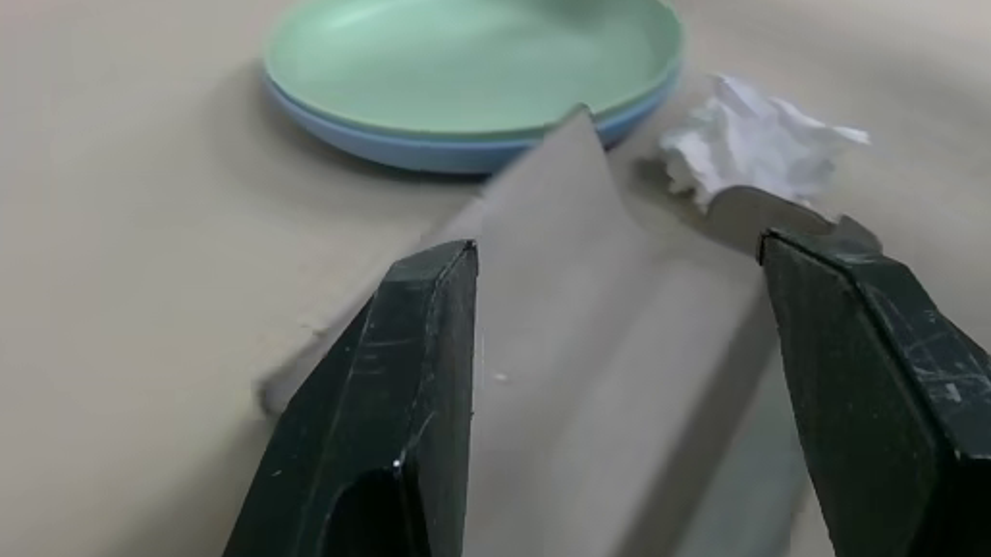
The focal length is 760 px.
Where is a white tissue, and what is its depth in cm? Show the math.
Position in the image: (743, 139)
Endpoints: (680, 127), (824, 187)
Apparent size = sqrt((824 - 680)**2 + (187 - 127)**2) = 156 px
Physical size ~ 5.9 cm
Distance = focal length * physical size / apparent size = 760 * 5.9 / 156 = 28.7 cm
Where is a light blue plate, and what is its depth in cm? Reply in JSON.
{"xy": [403, 153], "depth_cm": 29.3}
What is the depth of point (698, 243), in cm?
27.4
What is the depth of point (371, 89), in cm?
36.0
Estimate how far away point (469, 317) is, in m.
0.10
